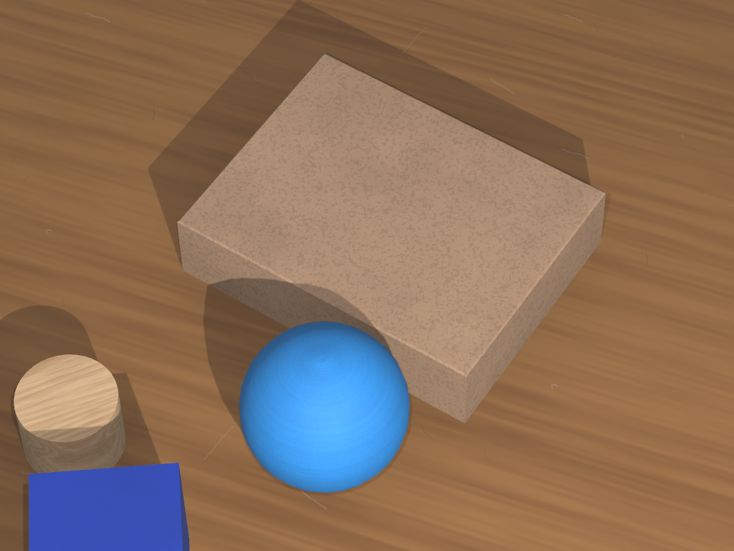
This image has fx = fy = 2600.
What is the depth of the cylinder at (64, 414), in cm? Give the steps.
Physical span ≈ 4.0 cm
Endpoints: (18, 422), (120, 405)
Span in pixels = √((120 - 18)² + (422 - 405)²) = 103 px
Distance from the camera = focal length · physical span / span in pixels = 2600 · 4.0 / 103 = 101.0 cm
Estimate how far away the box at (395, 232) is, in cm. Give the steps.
Physical span ≈ 14.5 cm
Endpoints: (241, 148), (545, 314)
Span in pixels = √((545 - 241)² + (314 - 148)²) = 346 px
Distance from the camera = focal length · physical span / span in pixels = 2600 · 14.5 / 346 = 109.0 cm
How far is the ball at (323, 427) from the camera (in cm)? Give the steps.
Physical span ≈ 6.6 cm
Endpoints: (323, 321), (323, 492)
Span in pixels = 492 - 321 = 171 px
Distance from the camera = focal length · physical span / span in pixels = 2600 · 6.6 / 171 = 100.4 cm
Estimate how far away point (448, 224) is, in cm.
106.3
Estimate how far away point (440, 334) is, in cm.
103.1
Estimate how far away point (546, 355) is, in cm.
106.7
